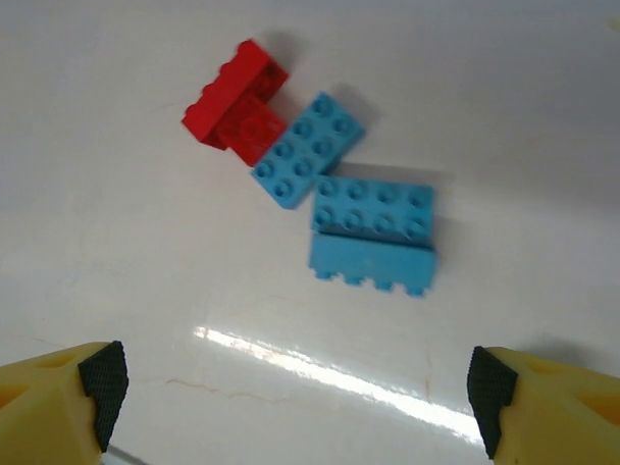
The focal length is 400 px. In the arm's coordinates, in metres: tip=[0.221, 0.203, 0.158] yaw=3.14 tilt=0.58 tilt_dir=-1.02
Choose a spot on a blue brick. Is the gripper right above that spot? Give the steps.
Blue brick: pixel (353, 258)
Spot straight below the gripper: (370, 290)
Error right in the image ~ -0.008 m
Error up in the image ~ 0.016 m
Image right, in the arm's axes = (cos(yaw), sin(yaw)) = (cos(3.14), sin(3.14)) = (-1.000, 0.002)
Image up, in the arm's axes = (-sin(yaw), cos(yaw)) = (-0.002, -1.000)
Move = error right * image right + error up * image up = -0.008 * (-1.000, 0.002) + 0.016 * (-0.002, -1.000) = (0.008, -0.016) m
Target = tip + move = (0.221, 0.203) + (0.008, -0.016) = (0.229, 0.187) m
Length of the move = sqrt(0.008**2 + (-0.016)**2) = 0.018 m
Lined up (within 0.02 m)? 0.018 < 0.02, so yes
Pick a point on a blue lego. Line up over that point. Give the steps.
Blue lego: pixel (310, 148)
Spot straight below the gripper: (370, 290)
Error right in the image ~ -0.034 m
Error up in the image ~ 0.076 m
Image right, in the arm's axes = (cos(yaw), sin(yaw)) = (cos(3.14), sin(3.14)) = (-1.000, 0.002)
Image up, in the arm's axes = (-sin(yaw), cos(yaw)) = (-0.002, -1.000)
Move = error right * image right + error up * image up = -0.034 * (-1.000, 0.002) + 0.076 * (-0.002, -1.000) = (0.034, -0.076) m
Target = tip + move = (0.221, 0.203) + (0.034, -0.076) = (0.255, 0.127) m
Length of the move = sqrt(0.034**2 + (-0.076)**2) = 0.083 m
Lined up to begin with (within 0.02 m)? 0.083 >= 0.02, so no
